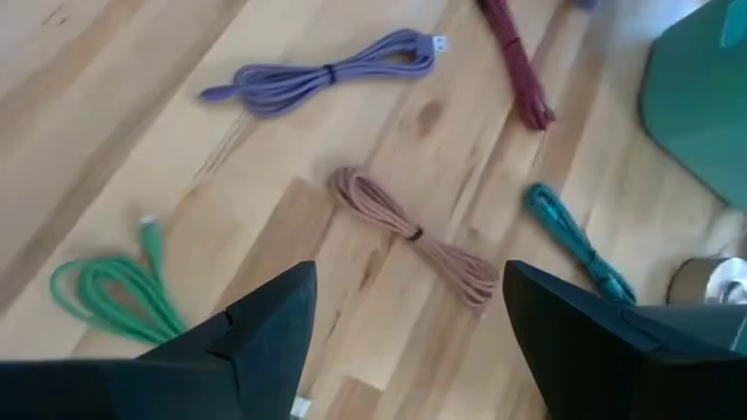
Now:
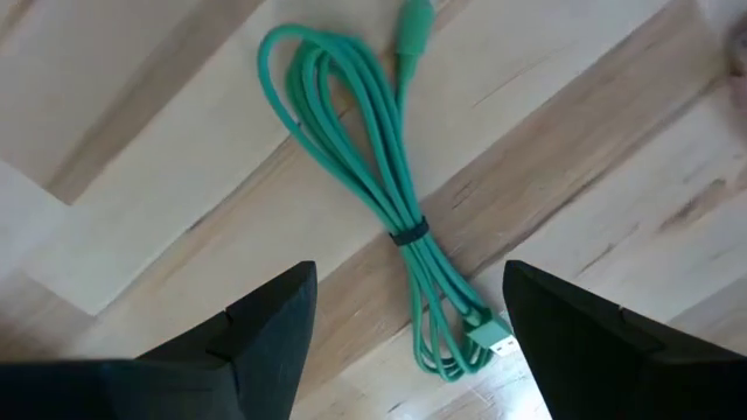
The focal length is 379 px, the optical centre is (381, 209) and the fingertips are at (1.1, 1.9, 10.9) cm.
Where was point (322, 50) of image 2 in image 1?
[95, 270]
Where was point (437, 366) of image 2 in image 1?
out of view
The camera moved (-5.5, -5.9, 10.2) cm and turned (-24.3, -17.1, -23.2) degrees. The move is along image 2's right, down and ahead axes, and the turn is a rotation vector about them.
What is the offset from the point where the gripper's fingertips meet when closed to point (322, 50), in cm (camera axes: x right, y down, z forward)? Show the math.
In image 1: (95, 270)
Lens distortion: too large to triangulate
Estimated depth ≈ 12.3 cm
Right of the camera = (x − centre x) × depth ÷ focal length = (322 − 381) × 12.3 ÷ 379 = -1.9 cm
Down from the camera = (y − centre y) × depth ÷ focal length = (50 − 209) × 12.3 ÷ 379 = -5.2 cm
Offset = (right, down, depth) − fingertips = (-1.9, -5.2, 12.3) − (1.1, 1.9, 10.9) = (-3.0, -7.1, 1.4) cm
Between the fingers? no
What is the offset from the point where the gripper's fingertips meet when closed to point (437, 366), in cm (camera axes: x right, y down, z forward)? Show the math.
In image 1: out of view, so can't triangulate
Estimated depth ≈ 17.7 cm
Right of the camera = (x − centre x) × depth ÷ focal length = (437 − 381) × 17.7 ÷ 379 = 2.6 cm
Down from the camera = (y − centre y) × depth ÷ focal length = (366 − 209) × 17.7 ÷ 379 = 7.3 cm
Offset = (right, down, depth) − fingertips = (2.6, 7.3, 17.7) − (1.1, 1.9, 10.9) = (1.5, 5.4, 6.8) cm
Between the fingers? no
